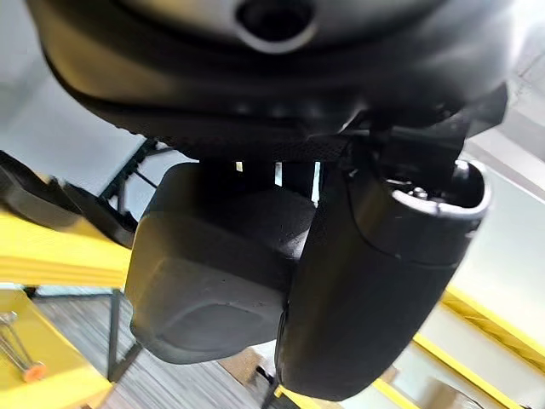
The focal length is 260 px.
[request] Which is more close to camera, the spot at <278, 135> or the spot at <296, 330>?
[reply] spot at <278, 135>
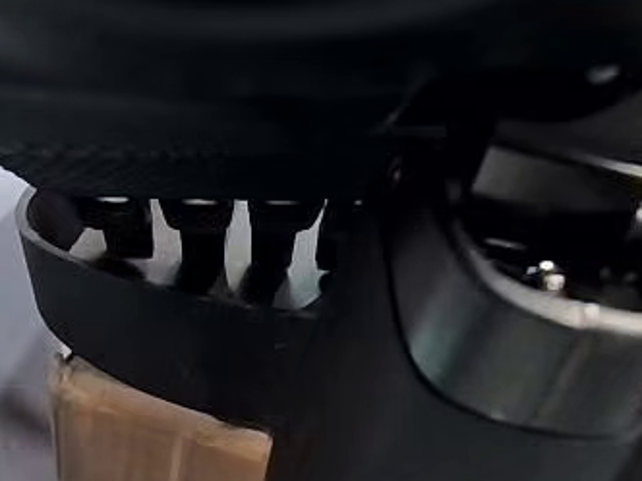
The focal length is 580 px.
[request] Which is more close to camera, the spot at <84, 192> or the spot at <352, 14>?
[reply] spot at <352, 14>
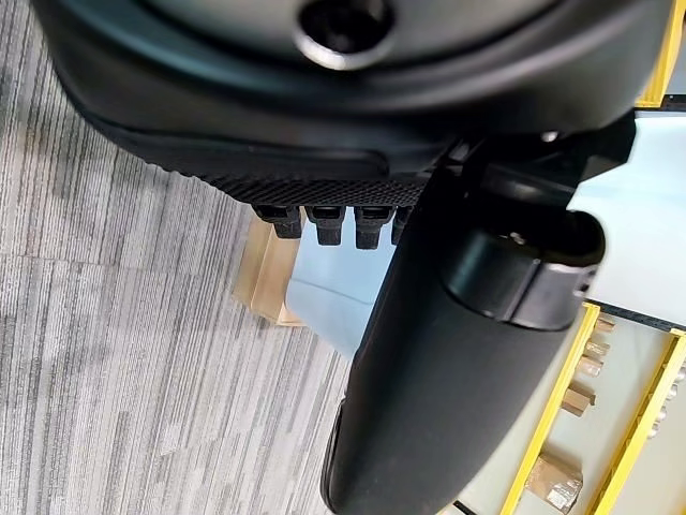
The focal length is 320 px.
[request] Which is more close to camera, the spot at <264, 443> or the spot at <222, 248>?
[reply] spot at <222, 248>
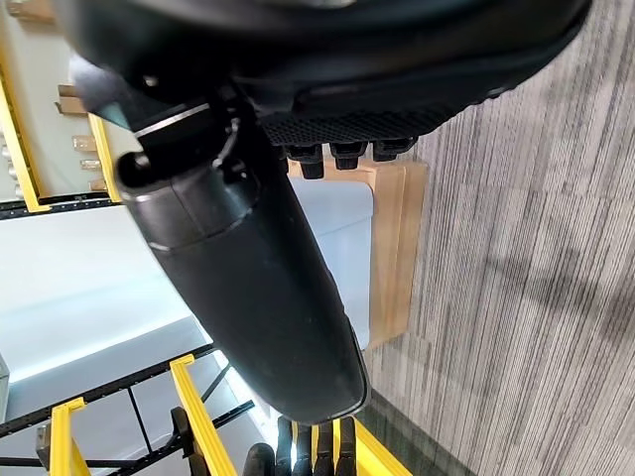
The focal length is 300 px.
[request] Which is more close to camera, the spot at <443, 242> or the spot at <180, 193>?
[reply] spot at <180, 193>
